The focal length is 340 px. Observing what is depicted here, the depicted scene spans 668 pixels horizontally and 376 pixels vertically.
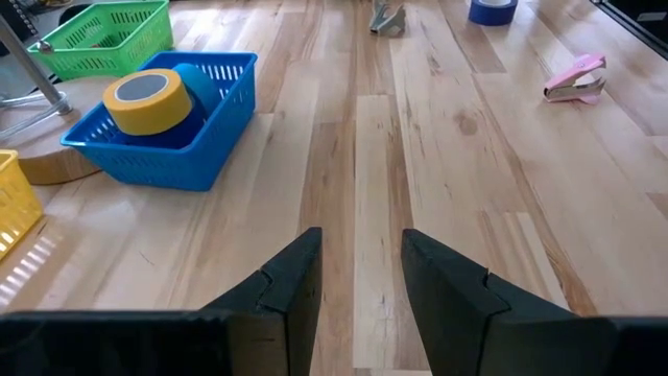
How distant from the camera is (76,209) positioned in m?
0.29

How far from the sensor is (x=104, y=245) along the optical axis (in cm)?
26.4

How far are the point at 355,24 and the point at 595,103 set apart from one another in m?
0.35

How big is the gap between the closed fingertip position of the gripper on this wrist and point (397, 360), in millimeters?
116

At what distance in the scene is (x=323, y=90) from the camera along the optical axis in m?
0.41

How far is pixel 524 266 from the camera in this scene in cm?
22.9

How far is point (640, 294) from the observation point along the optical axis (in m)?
0.21

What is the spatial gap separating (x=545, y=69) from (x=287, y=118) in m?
0.32

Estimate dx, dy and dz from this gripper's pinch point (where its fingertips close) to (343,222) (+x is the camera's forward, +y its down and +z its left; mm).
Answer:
(156, 4, 4)

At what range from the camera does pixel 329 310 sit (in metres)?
0.22

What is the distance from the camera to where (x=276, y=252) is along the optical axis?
0.25m

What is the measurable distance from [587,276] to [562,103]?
218 millimetres

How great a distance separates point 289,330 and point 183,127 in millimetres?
272

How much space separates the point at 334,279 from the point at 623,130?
0.32m

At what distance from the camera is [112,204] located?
296 millimetres

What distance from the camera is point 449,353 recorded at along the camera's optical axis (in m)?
0.07

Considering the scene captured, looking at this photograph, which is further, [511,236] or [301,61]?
[301,61]

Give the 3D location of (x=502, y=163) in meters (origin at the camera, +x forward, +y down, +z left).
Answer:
(0.301, -0.026, -0.148)

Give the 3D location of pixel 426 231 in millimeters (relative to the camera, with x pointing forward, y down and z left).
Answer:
(255, 29, -68)

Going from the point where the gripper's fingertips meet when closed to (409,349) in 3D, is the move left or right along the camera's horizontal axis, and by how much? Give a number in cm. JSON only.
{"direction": "right", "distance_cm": 3.3}

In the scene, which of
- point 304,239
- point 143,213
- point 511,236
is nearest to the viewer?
point 304,239

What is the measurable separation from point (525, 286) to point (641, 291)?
6.9 cm

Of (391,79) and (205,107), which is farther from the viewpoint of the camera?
(391,79)

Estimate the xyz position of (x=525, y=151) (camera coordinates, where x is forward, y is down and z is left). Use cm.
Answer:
(31.0, -3.8, -17.4)

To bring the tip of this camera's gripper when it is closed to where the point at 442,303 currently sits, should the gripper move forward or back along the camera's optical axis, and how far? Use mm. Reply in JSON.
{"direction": "back", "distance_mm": 33}

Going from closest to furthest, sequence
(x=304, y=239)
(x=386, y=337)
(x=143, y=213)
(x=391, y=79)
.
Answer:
(x=304, y=239) → (x=386, y=337) → (x=143, y=213) → (x=391, y=79)

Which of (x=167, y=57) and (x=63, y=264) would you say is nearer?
(x=63, y=264)
